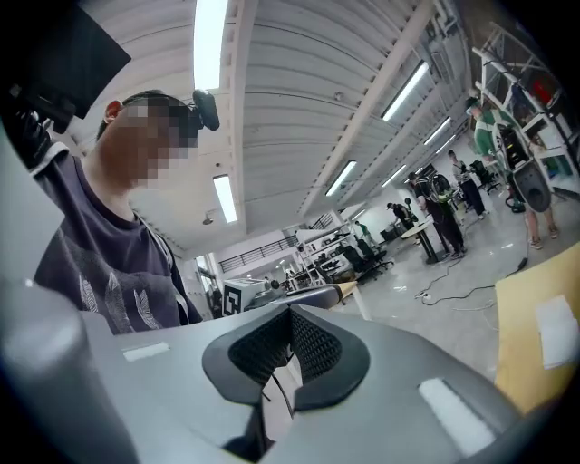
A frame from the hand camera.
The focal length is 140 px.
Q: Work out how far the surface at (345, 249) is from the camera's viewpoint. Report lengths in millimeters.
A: 4015 mm.
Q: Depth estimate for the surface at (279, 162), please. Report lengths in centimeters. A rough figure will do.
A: 221 cm.
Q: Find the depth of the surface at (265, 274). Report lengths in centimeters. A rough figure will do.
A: 528 cm.
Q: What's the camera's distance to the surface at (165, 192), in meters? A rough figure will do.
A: 1.60 m.
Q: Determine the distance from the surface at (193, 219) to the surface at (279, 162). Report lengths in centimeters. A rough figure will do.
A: 206 cm.
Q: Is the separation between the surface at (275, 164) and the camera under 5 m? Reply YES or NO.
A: YES.
